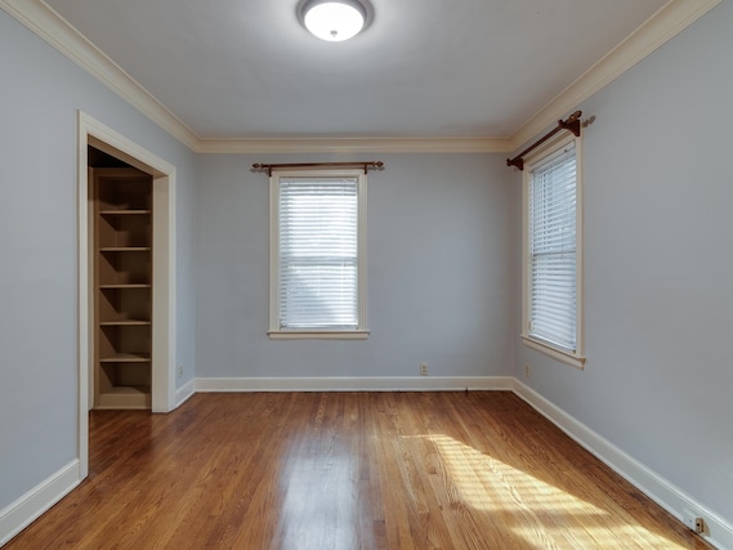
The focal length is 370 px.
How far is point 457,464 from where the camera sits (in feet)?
8.18

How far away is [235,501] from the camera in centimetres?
203

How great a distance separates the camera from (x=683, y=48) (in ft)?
6.52

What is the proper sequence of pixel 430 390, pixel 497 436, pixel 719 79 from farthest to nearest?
1. pixel 430 390
2. pixel 497 436
3. pixel 719 79

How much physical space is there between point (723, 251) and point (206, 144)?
13.4 feet

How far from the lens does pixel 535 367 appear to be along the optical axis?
3566 millimetres

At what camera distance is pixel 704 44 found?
1875 mm

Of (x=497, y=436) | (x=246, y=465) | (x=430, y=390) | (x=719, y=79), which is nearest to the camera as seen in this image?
(x=719, y=79)

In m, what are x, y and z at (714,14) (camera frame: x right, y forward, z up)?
(1.61, 1.82, 1.21)

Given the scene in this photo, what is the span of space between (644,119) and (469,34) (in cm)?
113

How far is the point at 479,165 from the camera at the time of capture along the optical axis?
13.2 ft

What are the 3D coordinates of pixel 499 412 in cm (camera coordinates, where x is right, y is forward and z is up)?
(118, 341, -123)

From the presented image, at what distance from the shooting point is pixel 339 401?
143 inches

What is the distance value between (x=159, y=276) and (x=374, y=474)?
2471mm

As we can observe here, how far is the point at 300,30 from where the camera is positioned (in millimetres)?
2094

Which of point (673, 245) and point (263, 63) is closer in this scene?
point (673, 245)

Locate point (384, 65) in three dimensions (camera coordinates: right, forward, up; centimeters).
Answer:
(11, 248, 139)

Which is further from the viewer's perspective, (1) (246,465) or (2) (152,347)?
(2) (152,347)

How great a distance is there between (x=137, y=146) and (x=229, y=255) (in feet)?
4.62

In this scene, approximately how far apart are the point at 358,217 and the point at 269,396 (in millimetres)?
2062

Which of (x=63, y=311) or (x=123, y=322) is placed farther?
(x=123, y=322)

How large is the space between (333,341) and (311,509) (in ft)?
6.73

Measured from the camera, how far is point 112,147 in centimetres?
251
